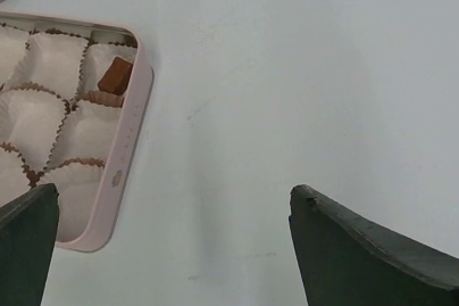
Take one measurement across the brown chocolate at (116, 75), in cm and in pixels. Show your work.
True size ≈ 3.1 cm
Edge pixels: (108, 93), (123, 61)
Apparent size = √((123 − 108)² + (93 − 61)²) = 35 px
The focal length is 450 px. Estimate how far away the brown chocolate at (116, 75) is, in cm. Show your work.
Depth = focal length × true size ÷ apparent size = 450 × 3.1 ÷ 35 = 39.9 cm
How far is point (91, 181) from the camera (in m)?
0.363
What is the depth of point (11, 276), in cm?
10.8
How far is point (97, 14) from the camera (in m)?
0.436
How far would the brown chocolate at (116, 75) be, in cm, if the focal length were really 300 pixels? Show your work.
Depth = focal length × true size ÷ apparent size = 300 × 3.1 ÷ 35 = 26.6 cm
